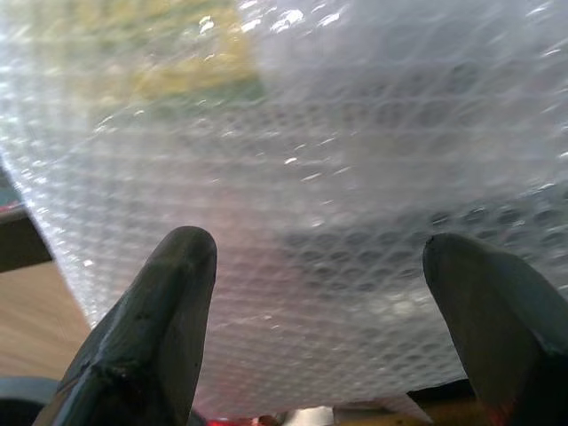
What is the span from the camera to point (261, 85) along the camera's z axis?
0.098 meters

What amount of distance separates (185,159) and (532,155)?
0.103 m

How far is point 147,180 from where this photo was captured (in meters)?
0.124

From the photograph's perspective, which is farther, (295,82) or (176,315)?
(295,82)

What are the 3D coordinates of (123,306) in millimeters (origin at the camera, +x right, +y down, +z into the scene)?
(-29, 17, 63)

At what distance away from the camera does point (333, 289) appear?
0.141 metres

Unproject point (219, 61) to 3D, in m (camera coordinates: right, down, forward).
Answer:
(-0.018, -0.040, 0.097)

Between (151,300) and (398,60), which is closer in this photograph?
(151,300)

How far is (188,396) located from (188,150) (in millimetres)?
70

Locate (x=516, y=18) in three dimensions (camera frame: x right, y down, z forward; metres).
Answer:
(0.052, -0.044, 0.082)

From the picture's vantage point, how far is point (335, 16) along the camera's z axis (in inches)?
3.42

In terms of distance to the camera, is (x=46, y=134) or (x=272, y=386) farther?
(x=272, y=386)

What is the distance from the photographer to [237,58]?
0.314 feet

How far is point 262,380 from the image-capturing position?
195mm

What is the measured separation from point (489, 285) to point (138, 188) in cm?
11.1

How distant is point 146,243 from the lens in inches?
5.80

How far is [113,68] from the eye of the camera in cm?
10.7

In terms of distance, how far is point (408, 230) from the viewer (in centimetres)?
12.0

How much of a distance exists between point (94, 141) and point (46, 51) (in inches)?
1.12

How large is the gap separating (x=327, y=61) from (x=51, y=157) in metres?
0.104

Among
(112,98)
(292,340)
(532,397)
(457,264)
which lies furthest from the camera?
(292,340)

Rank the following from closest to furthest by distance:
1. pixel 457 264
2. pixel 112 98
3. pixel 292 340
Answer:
pixel 457 264
pixel 112 98
pixel 292 340

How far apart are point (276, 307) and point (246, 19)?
10.9cm
